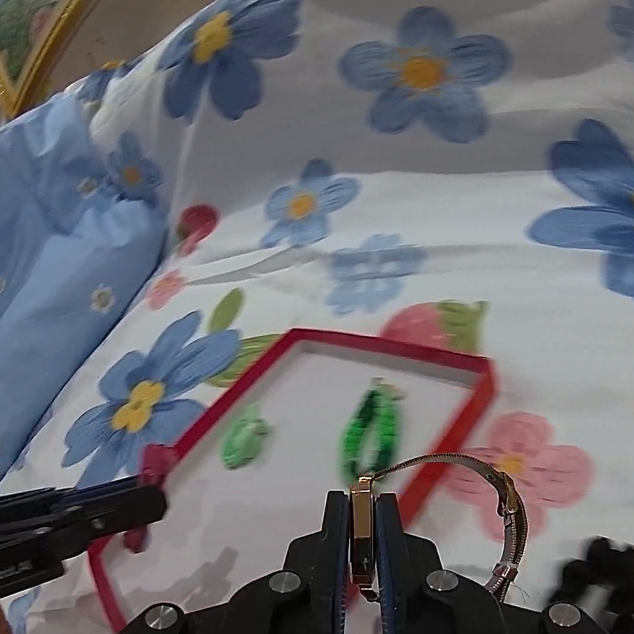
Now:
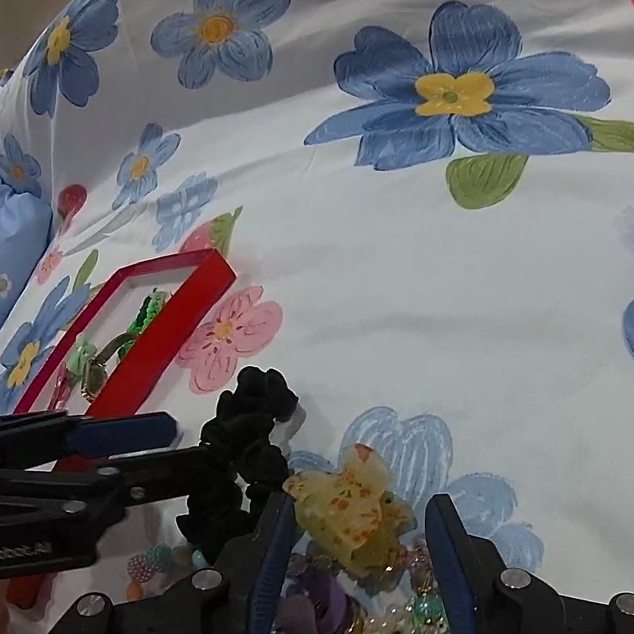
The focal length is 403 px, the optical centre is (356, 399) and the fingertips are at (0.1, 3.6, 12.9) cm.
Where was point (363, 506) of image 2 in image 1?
out of view
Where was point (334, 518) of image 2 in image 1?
out of view
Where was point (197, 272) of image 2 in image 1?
[478, 390]
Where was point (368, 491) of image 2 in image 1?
out of view
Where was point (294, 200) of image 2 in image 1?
[553, 315]
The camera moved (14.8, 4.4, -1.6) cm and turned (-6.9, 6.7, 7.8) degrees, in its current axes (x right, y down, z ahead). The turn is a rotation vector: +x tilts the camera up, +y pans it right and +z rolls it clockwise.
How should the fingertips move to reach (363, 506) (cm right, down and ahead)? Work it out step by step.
Match in image 1: out of view, so can't triangulate
Estimated depth ≈ 11.8 cm
Right of the camera = (x - centre x) · depth / focal length = (363 - 356) · 11.8 / 403 = 0.2 cm
Down from the camera = (y - centre y) · depth / focal length = (506 - 399) · 11.8 / 403 = 3.1 cm
Offset = (right, down, depth) - fingertips = (0.2, 3.1, 11.8) - (0.1, 3.6, 12.9) = (0.1, -0.5, -1.1) cm
Is that point where the fingertips would close? yes
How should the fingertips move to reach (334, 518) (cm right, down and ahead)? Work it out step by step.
Match in image 1: out of view, so can't triangulate
Estimated depth ≈ 11.6 cm
Right of the camera = (x - centre x) · depth / focal length = (334 - 356) · 11.6 / 403 = -0.6 cm
Down from the camera = (y - centre y) · depth / focal length = (518 - 399) · 11.6 / 403 = 3.4 cm
Offset = (right, down, depth) - fingertips = (-0.6, 3.4, 11.6) - (0.1, 3.6, 12.9) = (-0.7, -0.2, -1.3) cm
Is that point where the fingertips would close? yes
